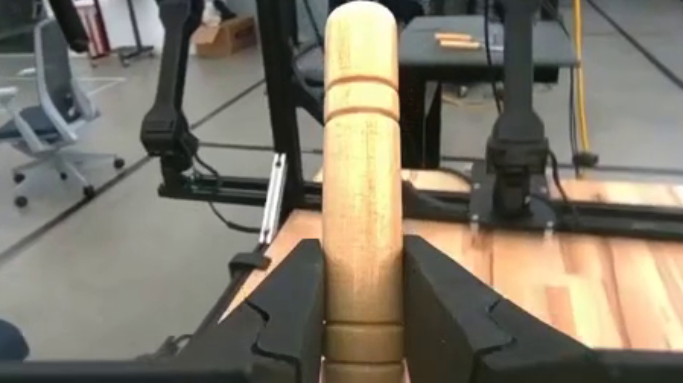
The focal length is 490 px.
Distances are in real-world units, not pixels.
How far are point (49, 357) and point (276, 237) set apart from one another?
4.598 ft

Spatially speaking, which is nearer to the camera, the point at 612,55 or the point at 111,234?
the point at 111,234

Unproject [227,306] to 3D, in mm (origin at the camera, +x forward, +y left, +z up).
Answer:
(660, 154, -154)

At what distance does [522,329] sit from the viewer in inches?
2.68

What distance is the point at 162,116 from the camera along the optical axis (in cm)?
86.9

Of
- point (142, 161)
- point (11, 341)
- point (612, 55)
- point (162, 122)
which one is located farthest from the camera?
point (612, 55)

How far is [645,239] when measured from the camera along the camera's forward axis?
0.742 m

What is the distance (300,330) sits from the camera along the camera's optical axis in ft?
0.214

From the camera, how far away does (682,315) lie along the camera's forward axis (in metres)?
0.607

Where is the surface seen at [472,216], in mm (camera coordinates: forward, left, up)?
(783, -202, -39)

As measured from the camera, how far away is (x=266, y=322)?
6.7cm

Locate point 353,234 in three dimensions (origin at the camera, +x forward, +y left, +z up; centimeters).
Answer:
(9.6, -0.2, -0.8)

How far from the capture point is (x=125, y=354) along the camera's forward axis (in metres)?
1.701

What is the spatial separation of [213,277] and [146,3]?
472.5 cm

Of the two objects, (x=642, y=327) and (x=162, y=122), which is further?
(x=162, y=122)

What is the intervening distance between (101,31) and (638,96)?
215.92 inches

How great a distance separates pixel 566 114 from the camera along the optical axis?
3.407 m

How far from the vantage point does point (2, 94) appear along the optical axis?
245.0cm

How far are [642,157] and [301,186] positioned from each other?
8.876ft

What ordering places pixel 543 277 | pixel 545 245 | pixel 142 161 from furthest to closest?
pixel 142 161
pixel 545 245
pixel 543 277

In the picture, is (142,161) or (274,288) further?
(142,161)

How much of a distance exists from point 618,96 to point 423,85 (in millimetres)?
3186

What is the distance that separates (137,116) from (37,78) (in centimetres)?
149.8
